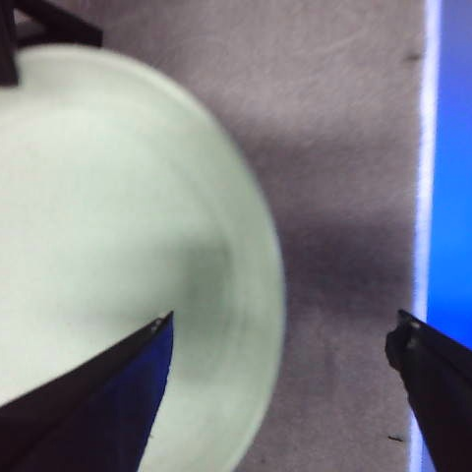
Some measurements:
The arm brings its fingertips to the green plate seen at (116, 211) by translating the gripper 76 millimeters to the left, 11 millimeters up and 80 millimeters forward.
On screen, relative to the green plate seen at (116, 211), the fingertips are lower.
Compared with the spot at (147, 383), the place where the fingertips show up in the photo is higher.
